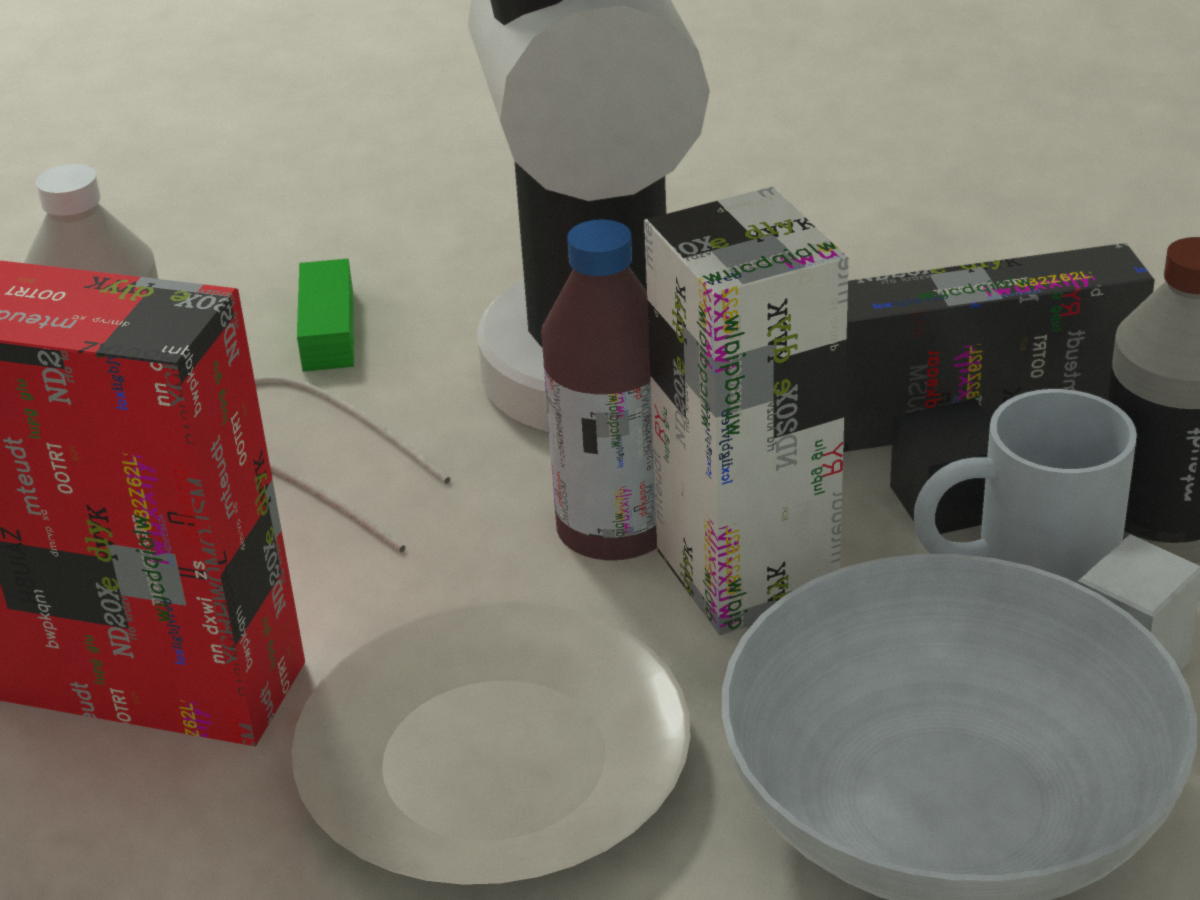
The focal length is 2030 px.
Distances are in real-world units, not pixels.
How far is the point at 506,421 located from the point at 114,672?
29.0cm

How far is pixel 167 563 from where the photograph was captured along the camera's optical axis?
0.877 meters

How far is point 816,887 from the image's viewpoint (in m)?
0.850

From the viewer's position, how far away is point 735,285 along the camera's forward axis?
2.848ft

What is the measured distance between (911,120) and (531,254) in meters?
0.411

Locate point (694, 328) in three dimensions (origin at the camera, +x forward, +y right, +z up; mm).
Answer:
(897, 42, 54)

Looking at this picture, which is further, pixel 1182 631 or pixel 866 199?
pixel 866 199

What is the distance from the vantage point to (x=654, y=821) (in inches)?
34.83

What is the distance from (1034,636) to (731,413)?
0.564ft

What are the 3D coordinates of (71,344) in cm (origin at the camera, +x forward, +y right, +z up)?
(82.2, -21.4, 4.3)

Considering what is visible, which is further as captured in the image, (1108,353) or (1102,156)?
(1102,156)

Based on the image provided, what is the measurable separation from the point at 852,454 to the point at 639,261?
155 mm

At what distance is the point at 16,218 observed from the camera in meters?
1.346

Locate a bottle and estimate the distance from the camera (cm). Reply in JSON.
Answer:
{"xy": [601, 399], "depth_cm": 97.1}

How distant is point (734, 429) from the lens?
911 millimetres

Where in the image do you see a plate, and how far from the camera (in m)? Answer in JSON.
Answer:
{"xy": [491, 743], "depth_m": 0.922}

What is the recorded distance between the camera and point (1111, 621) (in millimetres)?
893

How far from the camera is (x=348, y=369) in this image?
118.2 cm

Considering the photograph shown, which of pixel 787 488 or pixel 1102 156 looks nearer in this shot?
pixel 787 488
